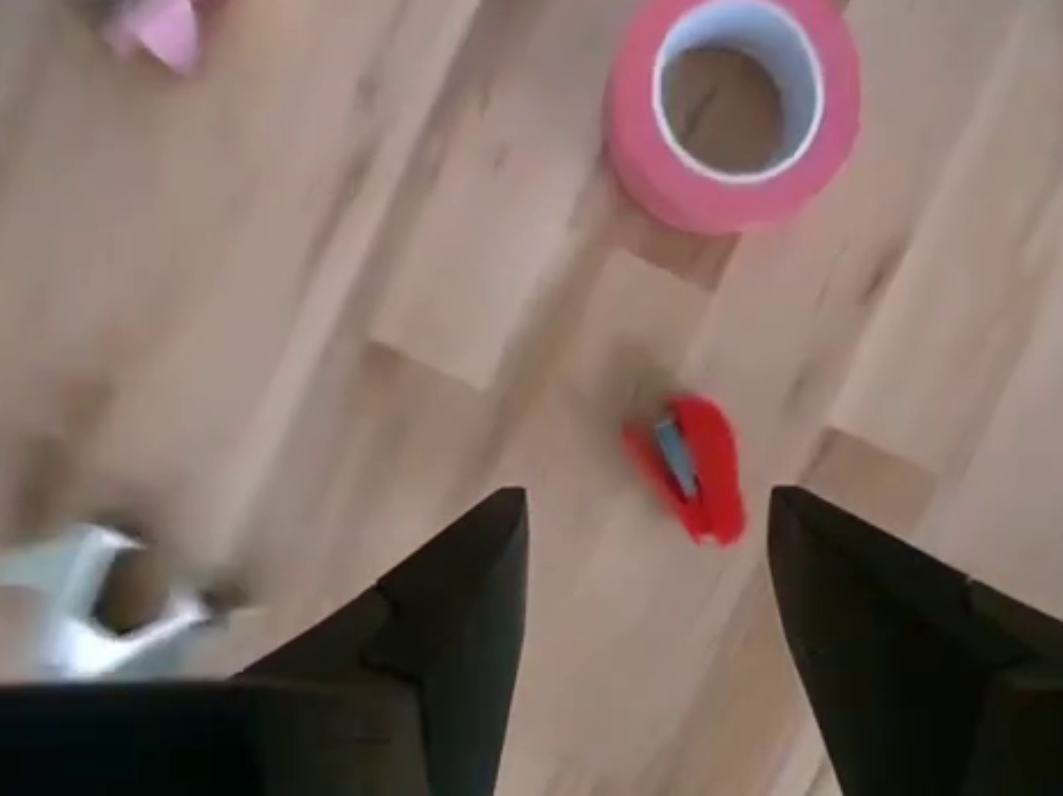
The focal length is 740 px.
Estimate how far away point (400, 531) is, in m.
0.20
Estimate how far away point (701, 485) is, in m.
0.19
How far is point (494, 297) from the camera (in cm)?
19.5
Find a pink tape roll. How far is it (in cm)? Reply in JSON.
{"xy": [765, 17], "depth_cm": 17.2}
